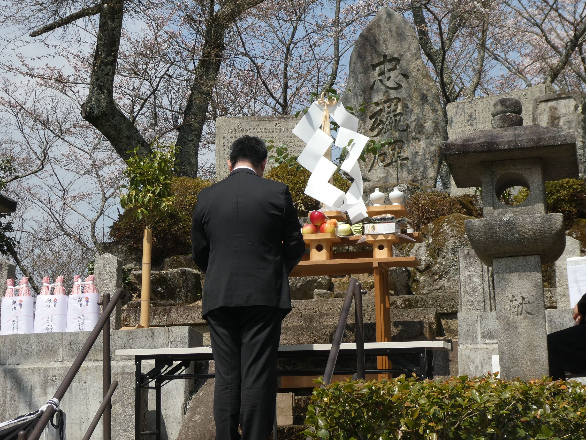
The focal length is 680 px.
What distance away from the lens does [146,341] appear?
19.9 feet

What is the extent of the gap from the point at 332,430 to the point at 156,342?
133 inches

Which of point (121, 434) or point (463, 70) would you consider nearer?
point (121, 434)

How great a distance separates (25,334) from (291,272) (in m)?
2.58

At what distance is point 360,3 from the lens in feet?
56.3

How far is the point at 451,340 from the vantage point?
6514 mm

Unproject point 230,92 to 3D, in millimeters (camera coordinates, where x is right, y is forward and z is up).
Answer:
(-1664, 18100, 3392)

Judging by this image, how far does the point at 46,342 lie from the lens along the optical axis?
621 cm

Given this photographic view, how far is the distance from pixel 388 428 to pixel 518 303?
1.59 meters

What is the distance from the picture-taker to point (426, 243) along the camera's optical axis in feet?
27.7

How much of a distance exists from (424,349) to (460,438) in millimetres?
1503

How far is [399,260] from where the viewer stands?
5.37m

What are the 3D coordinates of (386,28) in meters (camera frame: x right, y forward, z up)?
(1.73, 12.53, 3.54)

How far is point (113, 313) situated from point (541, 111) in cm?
951

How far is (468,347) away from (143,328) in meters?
2.91

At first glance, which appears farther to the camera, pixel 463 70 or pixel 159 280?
pixel 463 70

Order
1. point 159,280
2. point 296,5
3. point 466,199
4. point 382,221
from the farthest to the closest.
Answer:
1. point 296,5
2. point 466,199
3. point 159,280
4. point 382,221

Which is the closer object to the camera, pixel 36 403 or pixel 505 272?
pixel 505 272

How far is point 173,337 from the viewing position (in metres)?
5.96

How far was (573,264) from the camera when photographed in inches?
226

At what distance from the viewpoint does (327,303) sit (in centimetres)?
701

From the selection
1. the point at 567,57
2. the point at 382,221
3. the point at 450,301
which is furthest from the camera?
the point at 567,57

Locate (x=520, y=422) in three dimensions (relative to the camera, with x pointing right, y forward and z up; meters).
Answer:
(0.97, 2.85, -0.86)
